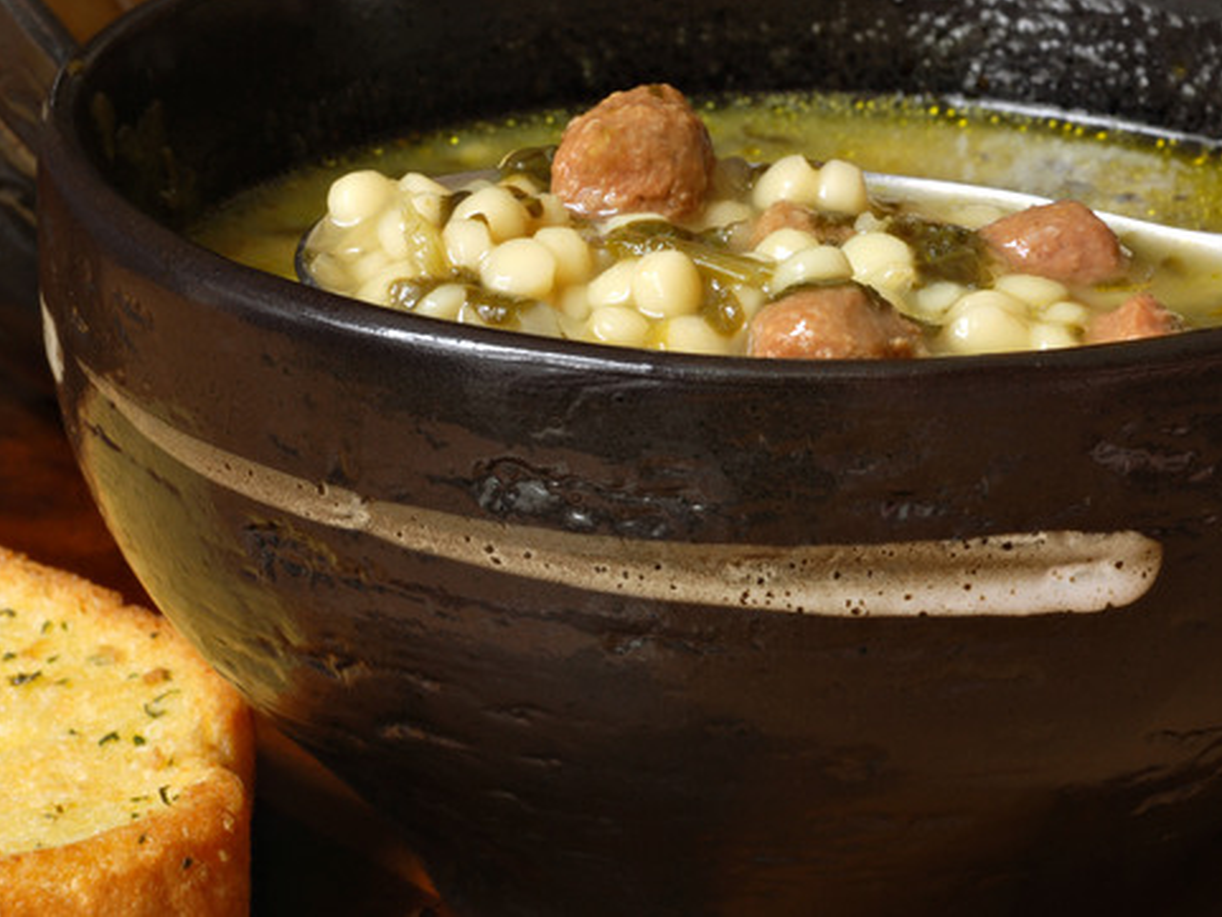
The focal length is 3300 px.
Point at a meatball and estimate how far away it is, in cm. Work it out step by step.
Position in the image: (832, 326)
Edges: (748, 326), (918, 331)
Size in pixels = √((918 - 748)² + (331 - 326)²) = 170 px
Real size ≈ 1.6 cm
Distance from the camera = focal length × real size / size in pixels = 3300 × 1.6 / 170 = 31.1 cm
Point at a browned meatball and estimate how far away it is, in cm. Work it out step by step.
Position in the image: (636, 156)
Edges: (555, 174), (710, 140)
Size in pixels = √((710 - 555)² + (174 - 140)²) = 159 px
Real size ≈ 1.7 cm
Distance from the camera = focal length × real size / size in pixels = 3300 × 1.7 / 159 = 35.3 cm
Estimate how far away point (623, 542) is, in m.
0.277
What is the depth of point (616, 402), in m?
0.272
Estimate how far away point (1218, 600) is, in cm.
28.4
